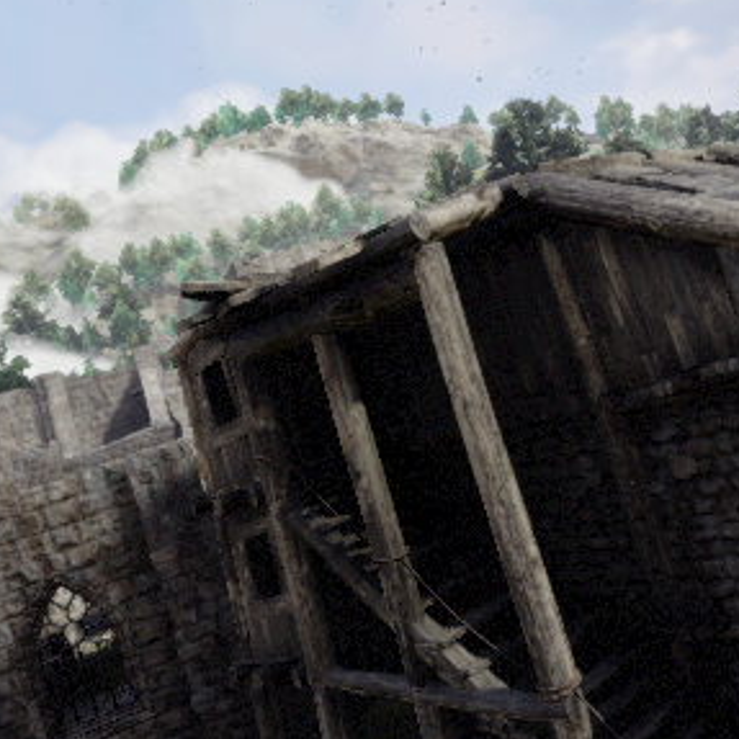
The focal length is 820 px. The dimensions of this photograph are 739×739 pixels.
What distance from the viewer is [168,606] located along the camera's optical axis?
17.8 m

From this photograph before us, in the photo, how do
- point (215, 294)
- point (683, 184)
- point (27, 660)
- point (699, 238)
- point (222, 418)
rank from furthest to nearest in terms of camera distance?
1. point (27, 660)
2. point (222, 418)
3. point (215, 294)
4. point (683, 184)
5. point (699, 238)

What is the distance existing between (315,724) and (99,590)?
6.10 metres

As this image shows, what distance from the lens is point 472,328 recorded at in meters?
11.9

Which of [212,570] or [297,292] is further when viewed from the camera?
[212,570]

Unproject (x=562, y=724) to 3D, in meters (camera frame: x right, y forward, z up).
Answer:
(2.11, 8.89, -3.76)

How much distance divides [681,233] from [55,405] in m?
41.7

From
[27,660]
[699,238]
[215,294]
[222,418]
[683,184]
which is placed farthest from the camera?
[27,660]

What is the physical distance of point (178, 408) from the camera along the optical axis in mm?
43243

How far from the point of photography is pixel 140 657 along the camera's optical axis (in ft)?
59.1

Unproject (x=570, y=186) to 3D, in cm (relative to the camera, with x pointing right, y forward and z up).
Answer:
(255, 999, 232)

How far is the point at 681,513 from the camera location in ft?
32.2

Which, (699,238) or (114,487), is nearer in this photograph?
(699,238)

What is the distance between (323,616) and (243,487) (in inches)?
95.0

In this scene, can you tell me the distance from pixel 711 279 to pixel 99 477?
13575mm

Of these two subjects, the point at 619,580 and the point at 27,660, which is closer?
the point at 619,580

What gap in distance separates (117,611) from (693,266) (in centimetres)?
1390

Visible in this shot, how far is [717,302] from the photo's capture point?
29.1 feet

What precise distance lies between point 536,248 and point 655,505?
11.9 feet

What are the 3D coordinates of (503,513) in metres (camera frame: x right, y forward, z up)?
(1.51, 9.05, -1.55)

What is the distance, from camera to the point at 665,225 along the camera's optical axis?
9.02 meters

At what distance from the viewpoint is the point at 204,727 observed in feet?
58.4

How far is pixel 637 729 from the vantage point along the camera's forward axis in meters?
9.50
